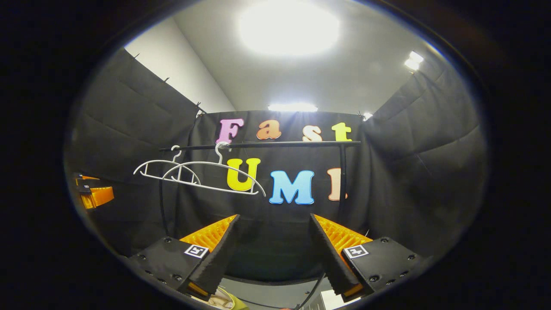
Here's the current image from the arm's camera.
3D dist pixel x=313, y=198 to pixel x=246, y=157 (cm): 67.1
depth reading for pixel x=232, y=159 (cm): 115.5
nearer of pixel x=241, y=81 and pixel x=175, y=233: pixel x=175, y=233
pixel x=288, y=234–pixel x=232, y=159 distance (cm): 83.7
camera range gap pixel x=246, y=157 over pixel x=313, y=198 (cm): 17.5
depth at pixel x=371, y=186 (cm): 88.7
